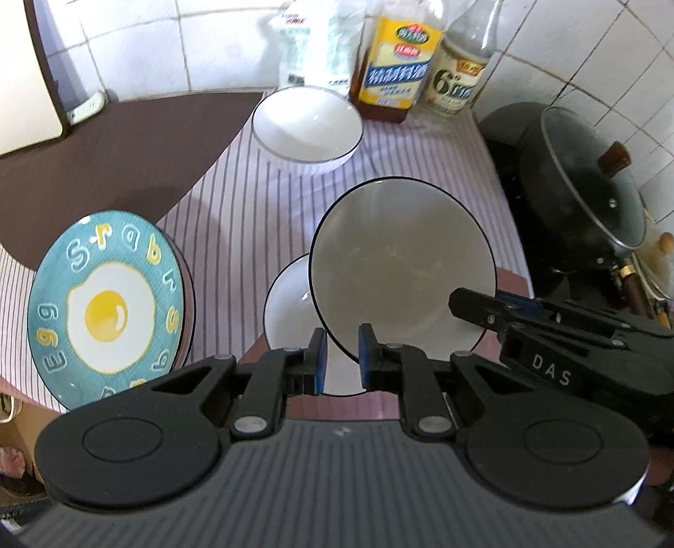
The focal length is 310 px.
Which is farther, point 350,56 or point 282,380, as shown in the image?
point 350,56

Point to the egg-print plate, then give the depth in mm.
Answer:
(105,299), 236 mm

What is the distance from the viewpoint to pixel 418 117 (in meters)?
0.408

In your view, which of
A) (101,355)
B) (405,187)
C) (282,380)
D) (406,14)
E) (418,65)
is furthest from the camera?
(418,65)

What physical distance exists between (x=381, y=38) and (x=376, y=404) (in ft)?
1.229

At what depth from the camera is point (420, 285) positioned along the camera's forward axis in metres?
0.192

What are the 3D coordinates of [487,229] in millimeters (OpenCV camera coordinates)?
(185, -39, 362)

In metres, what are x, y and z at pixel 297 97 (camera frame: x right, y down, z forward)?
(-0.047, -0.185, 0.322)

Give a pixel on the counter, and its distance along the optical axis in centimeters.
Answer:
(127, 148), 32.4 centimeters

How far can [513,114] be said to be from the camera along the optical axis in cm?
44.5

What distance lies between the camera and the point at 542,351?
9.9 cm

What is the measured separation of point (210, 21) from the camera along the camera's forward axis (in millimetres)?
280

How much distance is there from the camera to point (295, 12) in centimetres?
28.0

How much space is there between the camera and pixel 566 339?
99 mm

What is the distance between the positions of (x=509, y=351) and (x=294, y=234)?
0.238 m

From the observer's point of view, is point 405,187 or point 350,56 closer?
point 405,187

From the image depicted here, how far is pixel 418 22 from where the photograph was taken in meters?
0.254

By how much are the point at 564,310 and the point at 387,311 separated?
109 millimetres

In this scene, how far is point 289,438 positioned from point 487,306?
0.137 metres

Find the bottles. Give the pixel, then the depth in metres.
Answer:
[396, 63], 0.307 metres

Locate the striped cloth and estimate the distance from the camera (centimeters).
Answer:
(253, 211), 31.8 centimeters
